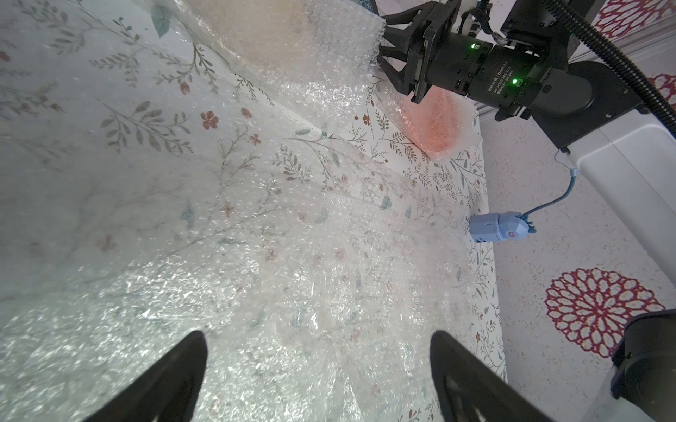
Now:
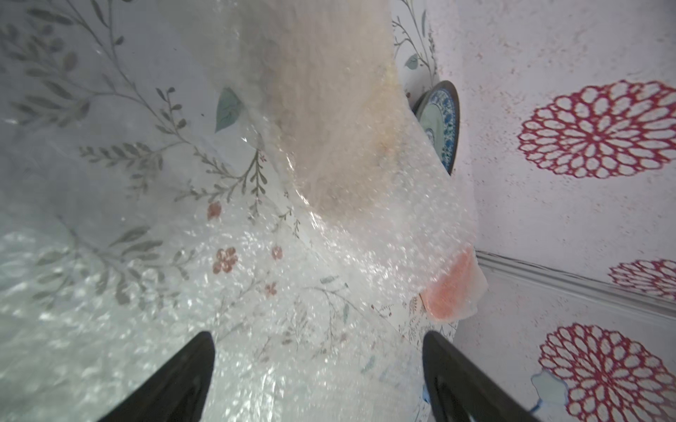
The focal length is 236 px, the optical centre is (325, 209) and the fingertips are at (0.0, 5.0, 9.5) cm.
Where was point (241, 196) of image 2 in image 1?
[198, 76]
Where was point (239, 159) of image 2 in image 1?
[184, 52]
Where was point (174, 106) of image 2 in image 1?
[127, 27]
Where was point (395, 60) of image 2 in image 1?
out of view
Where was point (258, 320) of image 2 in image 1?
[256, 161]
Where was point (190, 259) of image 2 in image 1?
[185, 120]
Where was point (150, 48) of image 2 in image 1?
out of view
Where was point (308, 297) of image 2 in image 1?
[291, 145]
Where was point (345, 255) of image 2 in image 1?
[296, 92]
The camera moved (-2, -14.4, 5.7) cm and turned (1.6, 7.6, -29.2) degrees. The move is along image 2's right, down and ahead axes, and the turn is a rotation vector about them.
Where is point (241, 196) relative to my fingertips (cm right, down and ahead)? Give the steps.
Match in image 1: (198, 76)
Lens distortion: small
Without the rotation = (198, 76) rotated by (-1.6, -7.6, 29.2) degrees = (245, 22)
Disparity in y = 22 − 196 = -174 px
Pixels from centre = 22 − 209 = -187 px
Depth = (focal length × move down − pixels from centre × move ahead) / disparity = (236 × (-14.4) − (-187) × 5.7) / (-174) = (-3398.4 − (-1065.9)) / (-174) = -2332.5 / (-174) = 13.4 cm
Right of the camera = (x − centre x) × depth / focal length = (241 − 325) × 13.4 / 236 = -4.8 cm
Down from the camera = (y − centre y) × depth / focal length = (196 − 209) × 13.4 / 236 = -0.7 cm
Offset = (right, down, depth) − fingertips = (-4.8, -0.7, 13.4) − (0.0, 5.0, 9.5) = (-4.8, -5.7, 3.9) cm
Between the fingers? no
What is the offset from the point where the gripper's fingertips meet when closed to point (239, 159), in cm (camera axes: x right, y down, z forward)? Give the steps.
Match in image 1: (184, 52)
Lens distortion: small
Without the rotation = (184, 52) rotated by (-1.6, -7.6, 29.2) degrees = (244, -7)
Disparity in y = -7 − 159 = -166 px
Pixels from centre = -7 − 209 = -216 px
Depth = (focal length × move down − pixels from centre × move ahead) / disparity = (236 × (-14.4) − (-216) × 5.7) / (-166) = (-3398.4 − (-1231.2)) / (-166) = -2167.2 / (-166) = 13.1 cm
Right of the camera ≈ -4.8 cm
Down from the camera ≈ -2.6 cm
Offset = (right, down, depth) − fingertips = (-4.8, -2.6, 13.1) − (0.0, 5.0, 9.5) = (-4.8, -7.6, 3.6) cm
Between the fingers? no
